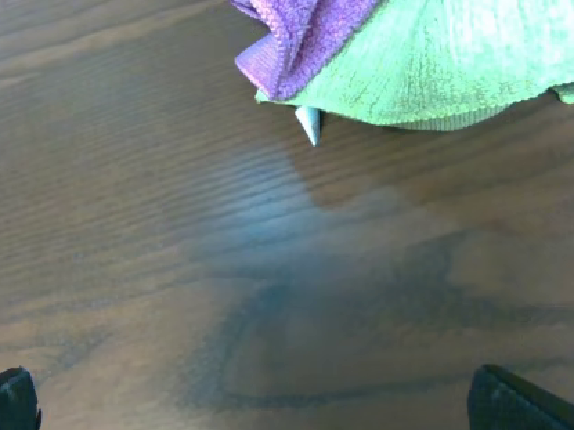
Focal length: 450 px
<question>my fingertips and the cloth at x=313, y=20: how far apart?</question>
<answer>Around 14.3 cm, I'd say.</answer>
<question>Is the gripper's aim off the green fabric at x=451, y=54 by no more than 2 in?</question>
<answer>No.</answer>
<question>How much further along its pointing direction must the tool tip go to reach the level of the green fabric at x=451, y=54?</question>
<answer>10.1 cm or so.</answer>
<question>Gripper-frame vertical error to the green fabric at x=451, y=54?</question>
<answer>Shift 6.5 cm up.</answer>
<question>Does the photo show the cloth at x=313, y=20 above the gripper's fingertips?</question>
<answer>Yes.</answer>
